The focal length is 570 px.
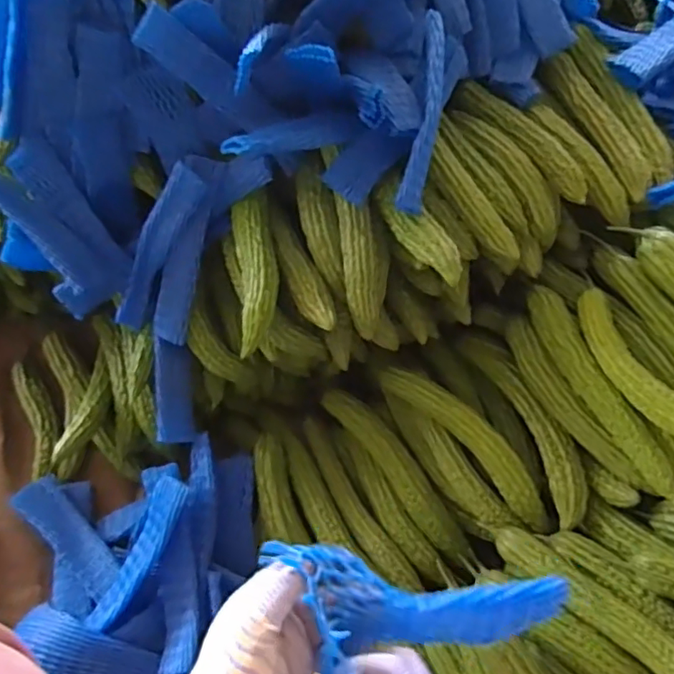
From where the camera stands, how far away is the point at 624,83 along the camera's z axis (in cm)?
75.4

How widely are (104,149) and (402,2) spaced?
0.401 m

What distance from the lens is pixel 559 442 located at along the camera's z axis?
0.698 meters

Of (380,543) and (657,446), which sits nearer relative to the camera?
(657,446)

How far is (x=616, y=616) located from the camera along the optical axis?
583 millimetres

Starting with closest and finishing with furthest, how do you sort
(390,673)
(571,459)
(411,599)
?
(390,673) < (411,599) < (571,459)

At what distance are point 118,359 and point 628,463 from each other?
65.7cm

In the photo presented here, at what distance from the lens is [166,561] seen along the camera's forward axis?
707 millimetres

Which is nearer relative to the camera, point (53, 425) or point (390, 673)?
point (390, 673)

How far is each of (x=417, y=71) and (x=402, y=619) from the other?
592 mm

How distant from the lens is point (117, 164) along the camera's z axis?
71.1 cm

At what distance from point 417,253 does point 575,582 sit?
37.6 cm

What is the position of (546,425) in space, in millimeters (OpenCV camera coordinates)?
(248, 104, 706)

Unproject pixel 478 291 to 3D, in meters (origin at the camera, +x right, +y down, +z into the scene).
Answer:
(0.193, -0.065, 0.806)

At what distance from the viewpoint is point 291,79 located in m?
0.680

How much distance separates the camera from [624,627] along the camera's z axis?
57.8cm

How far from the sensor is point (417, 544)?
2.435 ft

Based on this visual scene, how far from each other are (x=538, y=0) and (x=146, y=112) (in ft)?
1.710

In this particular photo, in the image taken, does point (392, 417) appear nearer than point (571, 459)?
No

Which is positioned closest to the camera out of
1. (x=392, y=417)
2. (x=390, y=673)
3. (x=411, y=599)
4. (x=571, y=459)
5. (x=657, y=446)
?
(x=390, y=673)

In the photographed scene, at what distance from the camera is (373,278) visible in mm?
661

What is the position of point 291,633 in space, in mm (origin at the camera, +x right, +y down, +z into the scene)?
(-31, 195, 383)

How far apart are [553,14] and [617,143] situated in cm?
19.2
